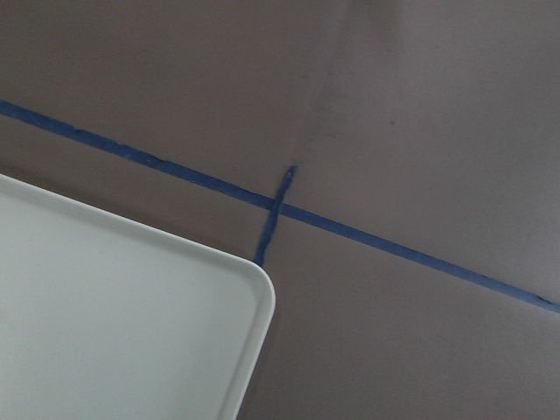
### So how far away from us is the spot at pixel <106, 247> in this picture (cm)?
30.2 cm.

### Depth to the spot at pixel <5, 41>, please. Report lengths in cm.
29.5 cm.

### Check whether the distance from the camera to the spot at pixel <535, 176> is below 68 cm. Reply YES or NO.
YES.

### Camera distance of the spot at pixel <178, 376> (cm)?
30.9 cm.

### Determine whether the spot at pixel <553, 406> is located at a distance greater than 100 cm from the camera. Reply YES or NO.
NO.

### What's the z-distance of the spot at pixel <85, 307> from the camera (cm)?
29.6 cm.

